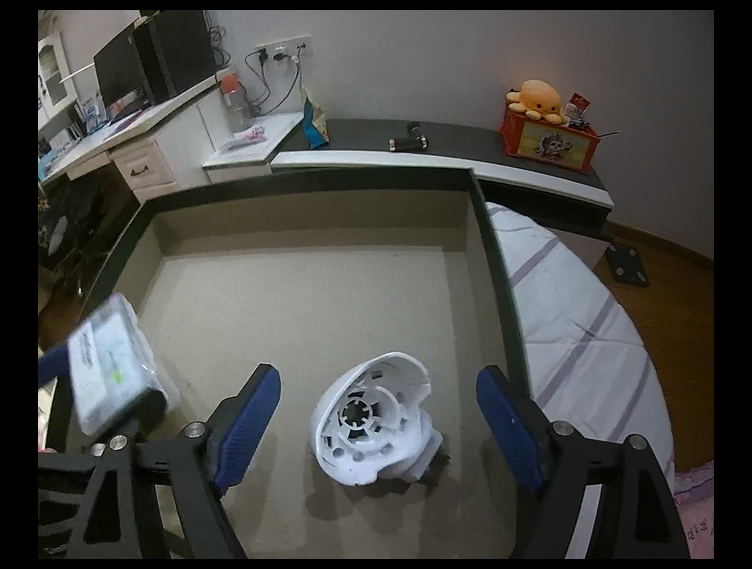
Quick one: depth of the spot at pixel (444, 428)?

~14 cm

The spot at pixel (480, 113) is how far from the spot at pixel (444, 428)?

~116 cm

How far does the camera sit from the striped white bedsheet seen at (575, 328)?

~17 cm

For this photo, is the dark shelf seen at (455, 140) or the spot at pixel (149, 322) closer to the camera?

The spot at pixel (149, 322)

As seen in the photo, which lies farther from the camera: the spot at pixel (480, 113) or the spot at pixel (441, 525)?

The spot at pixel (480, 113)

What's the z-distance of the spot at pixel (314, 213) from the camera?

~22 cm

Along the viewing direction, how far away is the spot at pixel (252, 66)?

~91 cm

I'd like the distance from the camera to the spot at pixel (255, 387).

~9 cm

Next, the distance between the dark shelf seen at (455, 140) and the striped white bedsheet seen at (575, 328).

~94 cm

